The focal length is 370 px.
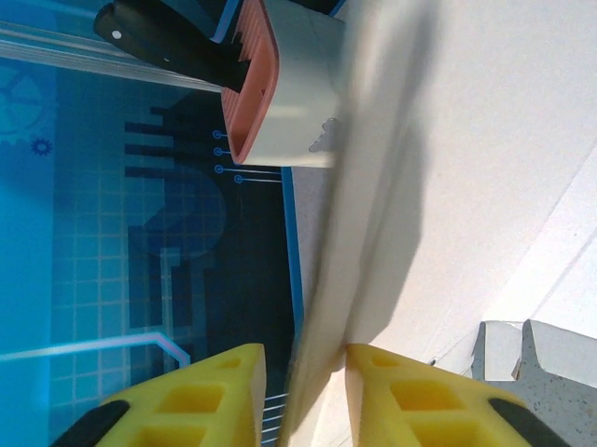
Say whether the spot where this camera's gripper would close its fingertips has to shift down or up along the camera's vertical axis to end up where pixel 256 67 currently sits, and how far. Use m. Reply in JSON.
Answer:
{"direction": "up", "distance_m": 0.178}

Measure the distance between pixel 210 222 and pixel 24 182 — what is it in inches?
11.80

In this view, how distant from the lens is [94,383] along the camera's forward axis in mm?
567

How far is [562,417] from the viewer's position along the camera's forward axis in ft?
0.937

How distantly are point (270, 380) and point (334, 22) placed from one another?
604 mm

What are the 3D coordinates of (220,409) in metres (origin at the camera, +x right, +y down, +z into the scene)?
(-0.014, 0.031, 0.062)

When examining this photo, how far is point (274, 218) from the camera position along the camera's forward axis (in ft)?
2.502

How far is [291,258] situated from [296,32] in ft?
1.588

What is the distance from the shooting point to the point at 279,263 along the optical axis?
0.749m

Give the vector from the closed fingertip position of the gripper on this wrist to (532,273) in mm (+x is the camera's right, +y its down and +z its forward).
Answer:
(193, 4, 209)

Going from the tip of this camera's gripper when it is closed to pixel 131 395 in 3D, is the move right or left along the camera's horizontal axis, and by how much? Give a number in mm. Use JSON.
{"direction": "left", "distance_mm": 32}

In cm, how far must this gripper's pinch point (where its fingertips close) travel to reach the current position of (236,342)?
62.3

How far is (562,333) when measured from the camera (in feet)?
0.934

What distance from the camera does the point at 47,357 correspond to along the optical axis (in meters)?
0.546

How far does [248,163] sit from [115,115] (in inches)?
16.65

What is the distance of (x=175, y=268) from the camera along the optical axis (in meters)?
0.654

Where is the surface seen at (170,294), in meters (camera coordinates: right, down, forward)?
(-0.228, 0.119, 0.641)

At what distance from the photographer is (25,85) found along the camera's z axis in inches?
23.58

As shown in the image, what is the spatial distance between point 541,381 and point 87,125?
727mm

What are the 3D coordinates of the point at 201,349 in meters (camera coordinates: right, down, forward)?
(-0.174, 0.218, 0.648)

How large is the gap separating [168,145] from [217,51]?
39.4cm

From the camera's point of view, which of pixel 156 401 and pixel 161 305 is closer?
pixel 156 401

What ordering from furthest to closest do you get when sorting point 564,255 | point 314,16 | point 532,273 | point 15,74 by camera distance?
1. point 15,74
2. point 314,16
3. point 532,273
4. point 564,255

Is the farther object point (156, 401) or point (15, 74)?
point (15, 74)

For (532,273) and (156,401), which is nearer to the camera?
(156,401)

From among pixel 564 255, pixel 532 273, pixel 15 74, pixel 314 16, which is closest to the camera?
pixel 564 255

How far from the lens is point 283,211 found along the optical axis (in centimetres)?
77.4
